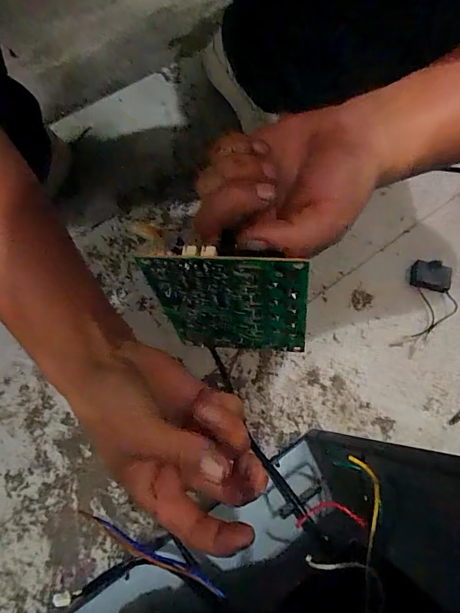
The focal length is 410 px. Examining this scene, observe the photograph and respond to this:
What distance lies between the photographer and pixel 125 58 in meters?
0.794

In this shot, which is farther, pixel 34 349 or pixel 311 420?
pixel 311 420

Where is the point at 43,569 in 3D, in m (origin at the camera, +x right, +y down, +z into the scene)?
(-0.202, 0.284, 0.440)

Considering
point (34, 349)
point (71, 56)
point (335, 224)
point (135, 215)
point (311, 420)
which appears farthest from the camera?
point (71, 56)

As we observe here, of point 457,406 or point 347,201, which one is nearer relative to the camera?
point 347,201

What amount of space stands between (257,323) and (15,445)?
0.407m

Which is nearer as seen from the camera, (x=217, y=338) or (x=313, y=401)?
(x=217, y=338)

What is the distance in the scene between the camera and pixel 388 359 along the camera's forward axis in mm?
530

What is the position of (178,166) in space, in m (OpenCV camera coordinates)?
(-0.080, -0.219, 0.636)

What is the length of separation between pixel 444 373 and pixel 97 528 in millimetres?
460

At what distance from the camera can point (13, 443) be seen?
0.485 m

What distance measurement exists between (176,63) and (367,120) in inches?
24.10

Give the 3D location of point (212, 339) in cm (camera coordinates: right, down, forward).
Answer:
(-1.1, 2.0, 25.0)

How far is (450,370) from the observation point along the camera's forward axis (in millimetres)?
528

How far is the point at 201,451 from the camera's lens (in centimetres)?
20.7

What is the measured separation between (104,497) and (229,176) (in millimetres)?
410

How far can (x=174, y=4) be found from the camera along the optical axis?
0.848m

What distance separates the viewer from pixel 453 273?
564 millimetres

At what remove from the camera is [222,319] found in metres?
0.224

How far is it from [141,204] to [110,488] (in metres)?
0.385

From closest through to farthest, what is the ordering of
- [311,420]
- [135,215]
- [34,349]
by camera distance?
1. [34,349]
2. [311,420]
3. [135,215]

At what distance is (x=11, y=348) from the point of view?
520 mm

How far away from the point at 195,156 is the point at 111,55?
1.170 feet
